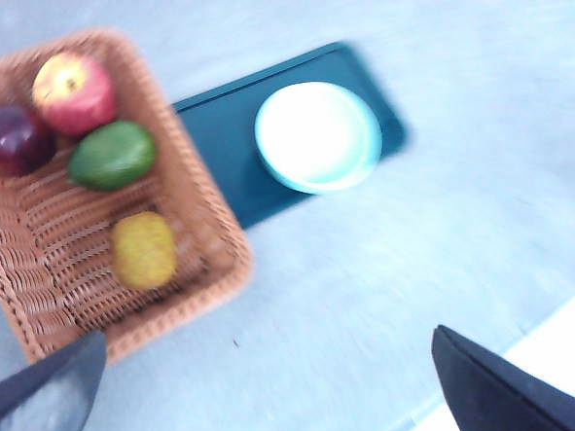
Q: Does a push to the right in the image carry the dark purple fruit near (13,135) away from or toward the golden oval fruit near (144,251)?
A: Toward
Q: Turning the photo 90 degrees so its left edge becomes the bottom, would the dark purple fruit near (13,135) be above or below the gripper?
A: Below
